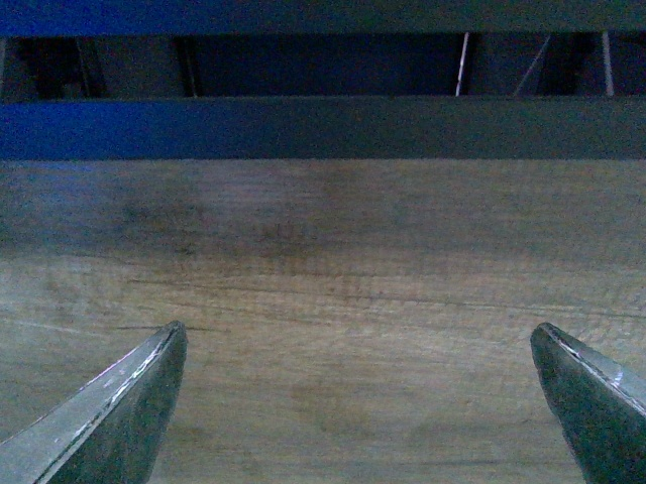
The forward offset of the wood-grain board at <344, 282> from the gripper's fingertips along the tool axis is 101 millimeters.
